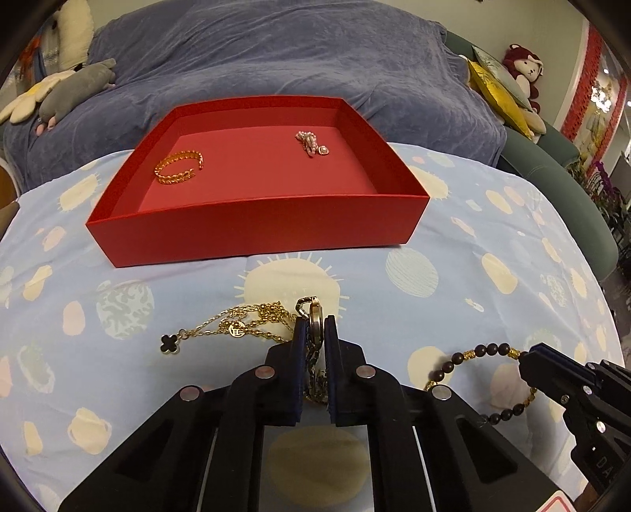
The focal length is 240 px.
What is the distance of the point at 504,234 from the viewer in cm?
23.6

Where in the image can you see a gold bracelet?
[180, 169]

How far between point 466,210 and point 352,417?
27.5 centimetres

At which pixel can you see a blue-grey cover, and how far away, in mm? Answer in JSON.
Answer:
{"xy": [296, 59], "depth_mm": 710}

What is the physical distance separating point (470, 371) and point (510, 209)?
282mm

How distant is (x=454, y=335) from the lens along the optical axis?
15.1 centimetres

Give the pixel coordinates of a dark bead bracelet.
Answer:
[489, 348]

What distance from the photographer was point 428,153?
332 mm

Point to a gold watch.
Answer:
(314,315)

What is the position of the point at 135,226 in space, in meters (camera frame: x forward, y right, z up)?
(0.120, -0.113, 0.024)

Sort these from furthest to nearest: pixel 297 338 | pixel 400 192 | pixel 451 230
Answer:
1. pixel 451 230
2. pixel 400 192
3. pixel 297 338

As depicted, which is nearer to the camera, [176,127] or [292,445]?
[292,445]

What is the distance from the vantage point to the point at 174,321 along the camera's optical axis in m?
0.131

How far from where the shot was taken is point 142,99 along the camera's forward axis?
0.475 m

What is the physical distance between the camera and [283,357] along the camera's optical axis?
84 mm

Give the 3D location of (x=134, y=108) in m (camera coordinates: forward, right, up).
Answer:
(0.471, -0.557, 0.479)

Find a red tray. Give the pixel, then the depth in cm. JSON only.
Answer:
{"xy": [252, 232], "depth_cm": 14.9}

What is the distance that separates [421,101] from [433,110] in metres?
0.054

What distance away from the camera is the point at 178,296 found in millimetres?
139

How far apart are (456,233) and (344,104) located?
0.221 m

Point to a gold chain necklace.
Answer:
(245, 324)

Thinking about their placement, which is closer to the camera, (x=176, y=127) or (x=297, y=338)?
(x=297, y=338)

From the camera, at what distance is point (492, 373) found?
134 mm
